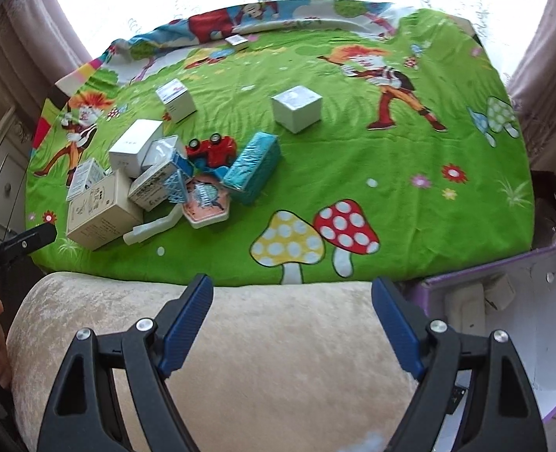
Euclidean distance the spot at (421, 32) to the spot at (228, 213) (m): 0.471
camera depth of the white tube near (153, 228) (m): 0.231
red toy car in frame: Yep
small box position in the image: (176, 99)
